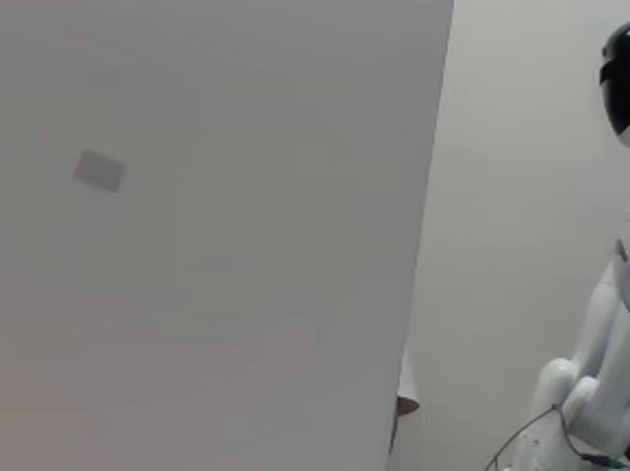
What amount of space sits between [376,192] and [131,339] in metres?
0.179

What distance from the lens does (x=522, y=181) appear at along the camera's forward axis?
2667 millimetres

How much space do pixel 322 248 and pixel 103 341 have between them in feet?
0.493

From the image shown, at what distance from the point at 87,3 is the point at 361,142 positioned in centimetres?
19.7

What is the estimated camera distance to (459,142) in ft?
8.779

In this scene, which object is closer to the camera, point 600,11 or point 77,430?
point 77,430

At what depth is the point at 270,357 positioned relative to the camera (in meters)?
0.818

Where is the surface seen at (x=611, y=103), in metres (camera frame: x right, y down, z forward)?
(0.453, -0.205, 2.080)

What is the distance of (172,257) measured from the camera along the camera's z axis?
32.48 inches

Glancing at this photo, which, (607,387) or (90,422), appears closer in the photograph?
(90,422)

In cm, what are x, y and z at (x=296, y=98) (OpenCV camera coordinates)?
(-1.1, -8.5, 82.1)

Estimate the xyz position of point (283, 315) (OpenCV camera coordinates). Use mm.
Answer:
(-19, 50, 818)

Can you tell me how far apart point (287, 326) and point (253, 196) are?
84 millimetres

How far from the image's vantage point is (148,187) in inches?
32.58

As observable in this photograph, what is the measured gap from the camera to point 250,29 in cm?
82.5

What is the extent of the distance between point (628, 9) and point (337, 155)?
82.88 inches

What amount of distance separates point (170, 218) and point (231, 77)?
3.81 inches

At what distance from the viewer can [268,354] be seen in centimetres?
81.8

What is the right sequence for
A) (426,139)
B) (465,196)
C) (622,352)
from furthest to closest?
1. (465,196)
2. (622,352)
3. (426,139)

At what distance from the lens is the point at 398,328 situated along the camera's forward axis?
81.0 centimetres

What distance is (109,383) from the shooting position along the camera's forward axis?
826 millimetres

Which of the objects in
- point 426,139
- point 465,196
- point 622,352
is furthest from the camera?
point 465,196

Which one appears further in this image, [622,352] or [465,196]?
[465,196]
